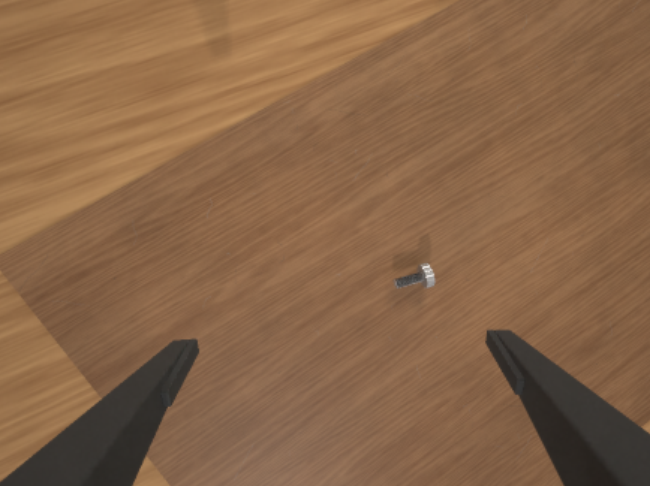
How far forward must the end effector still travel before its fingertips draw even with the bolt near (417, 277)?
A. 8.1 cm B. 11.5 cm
A. 8.1 cm
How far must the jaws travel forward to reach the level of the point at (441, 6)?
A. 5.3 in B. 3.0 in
A. 5.3 in
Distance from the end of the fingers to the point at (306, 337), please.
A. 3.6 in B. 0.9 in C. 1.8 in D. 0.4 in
A. 3.6 in
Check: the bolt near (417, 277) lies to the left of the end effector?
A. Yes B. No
B. No
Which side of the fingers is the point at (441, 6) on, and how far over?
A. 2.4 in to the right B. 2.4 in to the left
A. 2.4 in to the right
